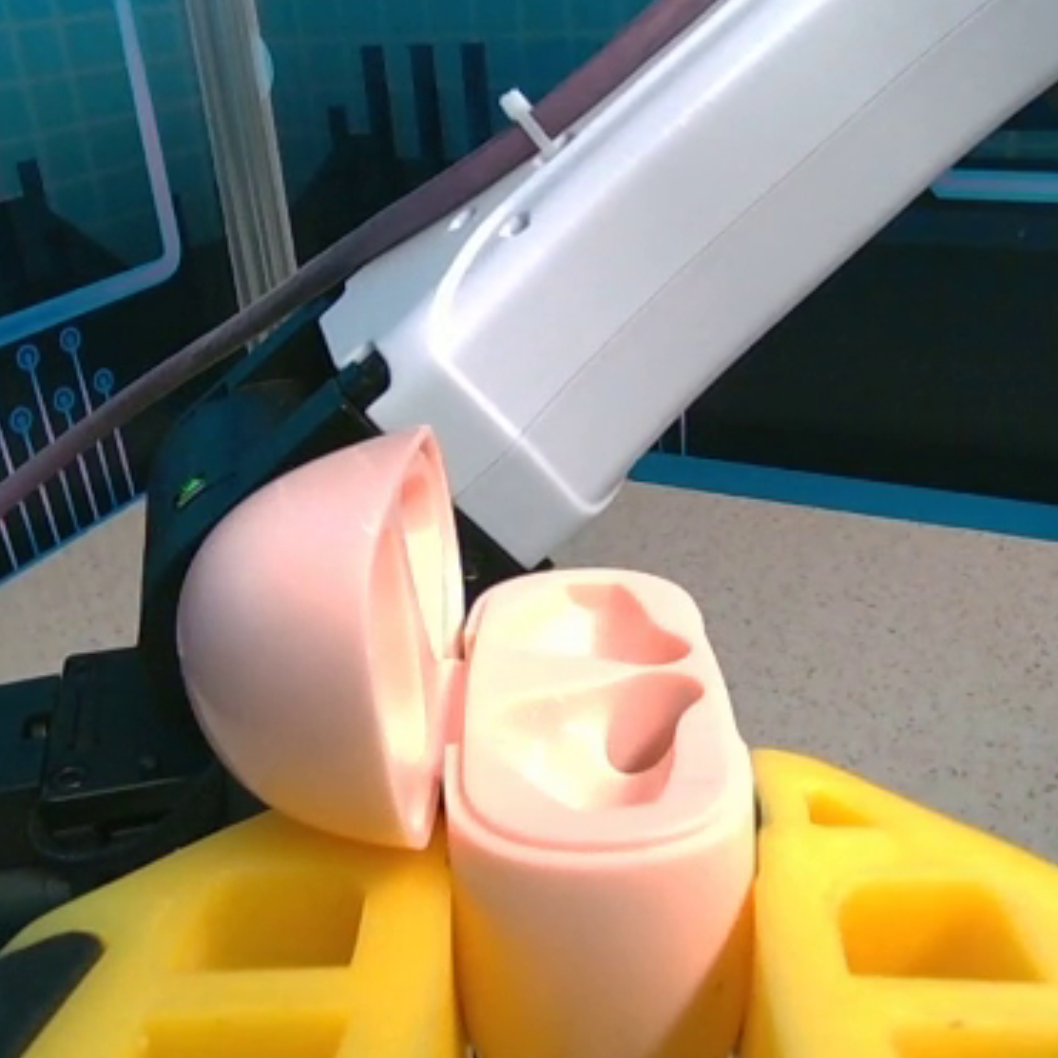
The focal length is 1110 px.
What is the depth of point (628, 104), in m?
0.204
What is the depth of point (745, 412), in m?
0.816
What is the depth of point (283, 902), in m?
0.069
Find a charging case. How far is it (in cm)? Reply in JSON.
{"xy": [603, 856], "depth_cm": 6.2}
